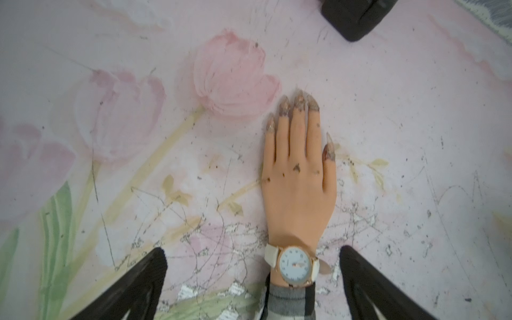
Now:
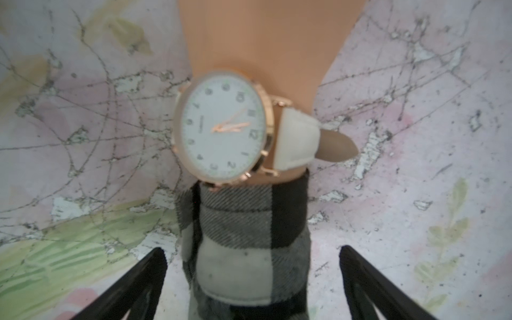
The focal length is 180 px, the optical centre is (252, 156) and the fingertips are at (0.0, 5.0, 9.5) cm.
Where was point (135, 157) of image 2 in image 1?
[226, 264]
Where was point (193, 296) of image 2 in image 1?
out of view
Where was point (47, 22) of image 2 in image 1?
[205, 202]
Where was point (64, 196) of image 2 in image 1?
[187, 284]
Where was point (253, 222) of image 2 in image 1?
[298, 304]
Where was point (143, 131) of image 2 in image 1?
[233, 250]
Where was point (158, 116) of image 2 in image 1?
[240, 243]
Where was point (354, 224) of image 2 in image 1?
[335, 310]
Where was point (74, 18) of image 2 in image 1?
[216, 201]
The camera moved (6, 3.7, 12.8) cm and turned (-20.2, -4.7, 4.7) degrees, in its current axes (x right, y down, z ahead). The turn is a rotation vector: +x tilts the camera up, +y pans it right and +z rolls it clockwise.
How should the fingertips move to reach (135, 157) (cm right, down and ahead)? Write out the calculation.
Same point in image 1: (226, 264)
Lens distortion: small
With the camera's turn undone = (226, 264) rotated by (20.2, 4.7, -4.7) degrees = (249, 191)
Shift in x = 249 - 135 = 114 px
Pixels from centre = 249 - 252 = -3 px
Depth = (focal length · move right - pixels from centre · move ahead) / shift = (180 · 6 - (-3) · 12.8) / 114 = (1080 - (-38.4)) / 114 = 1118.4 / 114 = 9.8 cm
Right of the camera = (x - centre x) · depth / focal length = (135 - 252) · 9.8 / 180 = -6.4 cm
Down from the camera = (y - centre y) · depth / focal length = (157 - 156) · 9.8 / 180 = 0.1 cm
Offset = (right, down, depth) - fingertips = (-6.4, 0.1, 9.8) - (0.0, 5.0, 9.5) = (-6.4, -4.9, 0.3) cm
Between the fingers? no
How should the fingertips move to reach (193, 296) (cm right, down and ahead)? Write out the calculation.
Same point in image 1: out of view, so can't triangulate
Depth ≈ 7.9 cm
Right of the camera ≈ -2.6 cm
Down from the camera ≈ 5.8 cm
Offset = (right, down, depth) - fingertips = (-2.6, 5.8, 7.9) - (0.0, 5.0, 9.5) = (-2.6, 0.8, -1.6) cm
Between the fingers? maybe
